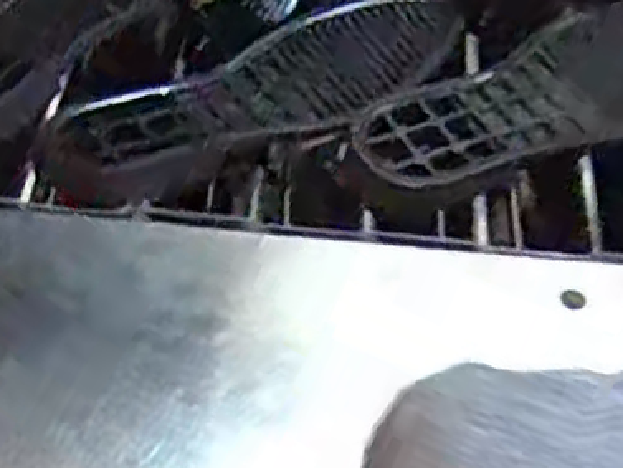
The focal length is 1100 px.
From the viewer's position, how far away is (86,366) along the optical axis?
534mm

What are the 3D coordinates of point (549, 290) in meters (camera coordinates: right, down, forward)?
(0.124, 0.029, 0.576)

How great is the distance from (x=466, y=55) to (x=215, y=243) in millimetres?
252

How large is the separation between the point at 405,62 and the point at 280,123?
0.106 m

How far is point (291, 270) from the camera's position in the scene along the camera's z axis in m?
0.569

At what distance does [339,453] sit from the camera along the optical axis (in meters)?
0.512

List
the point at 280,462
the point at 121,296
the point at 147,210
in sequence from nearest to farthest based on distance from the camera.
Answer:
the point at 280,462 → the point at 121,296 → the point at 147,210

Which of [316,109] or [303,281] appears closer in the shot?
[303,281]

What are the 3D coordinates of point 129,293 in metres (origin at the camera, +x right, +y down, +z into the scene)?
(-0.092, 0.030, 0.557)

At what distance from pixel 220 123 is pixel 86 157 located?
0.282 ft

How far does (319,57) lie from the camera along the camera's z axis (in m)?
0.708

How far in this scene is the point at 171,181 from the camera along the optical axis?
2.168 ft

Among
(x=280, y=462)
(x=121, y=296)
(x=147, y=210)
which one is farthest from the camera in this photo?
(x=147, y=210)

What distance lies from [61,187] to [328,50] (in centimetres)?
19.5

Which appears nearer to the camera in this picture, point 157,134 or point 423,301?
point 423,301

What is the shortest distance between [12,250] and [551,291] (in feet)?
0.926

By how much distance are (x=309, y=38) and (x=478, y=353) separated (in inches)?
10.48

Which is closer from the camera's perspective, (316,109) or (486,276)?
(486,276)

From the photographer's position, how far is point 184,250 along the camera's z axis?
58.1cm

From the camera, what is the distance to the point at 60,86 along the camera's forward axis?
0.675 metres

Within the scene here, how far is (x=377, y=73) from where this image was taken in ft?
2.320

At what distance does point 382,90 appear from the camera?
0.690 m

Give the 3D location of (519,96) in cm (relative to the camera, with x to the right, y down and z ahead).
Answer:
(13.0, -8.5, 69.1)
